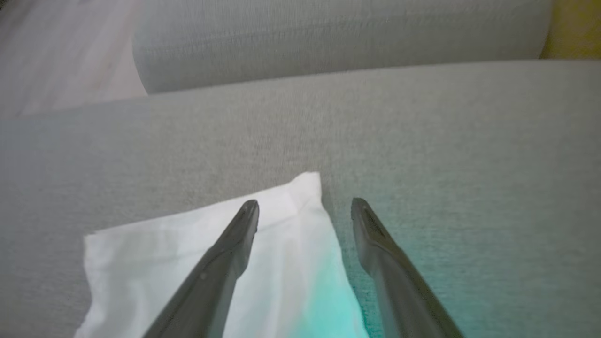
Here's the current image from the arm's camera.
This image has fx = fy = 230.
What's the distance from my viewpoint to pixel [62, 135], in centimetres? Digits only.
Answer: 23.4
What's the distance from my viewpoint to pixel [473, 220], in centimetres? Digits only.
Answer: 12.8
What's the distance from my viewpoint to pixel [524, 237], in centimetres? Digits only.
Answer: 12.0
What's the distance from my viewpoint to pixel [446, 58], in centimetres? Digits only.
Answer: 26.6
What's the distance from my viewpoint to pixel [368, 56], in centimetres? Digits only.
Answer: 27.4
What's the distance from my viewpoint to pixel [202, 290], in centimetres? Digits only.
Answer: 6.5
